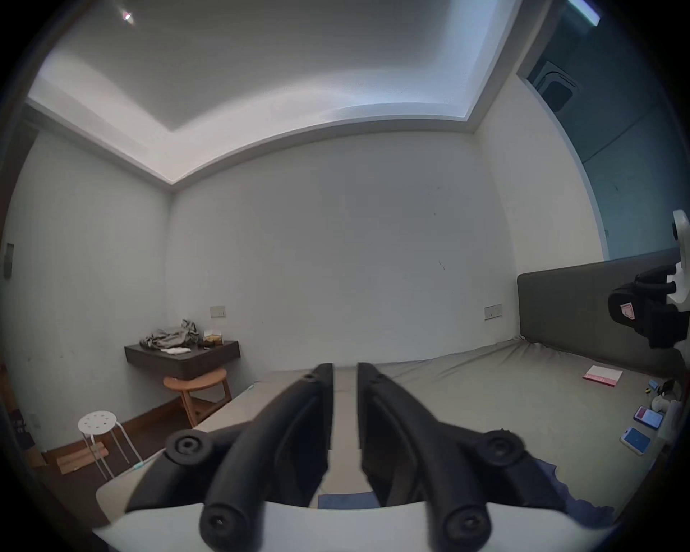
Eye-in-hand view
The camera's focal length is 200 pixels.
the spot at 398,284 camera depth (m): 1.37
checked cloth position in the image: Checked cloth not visible.
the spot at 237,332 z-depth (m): 1.48
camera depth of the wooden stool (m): 0.85
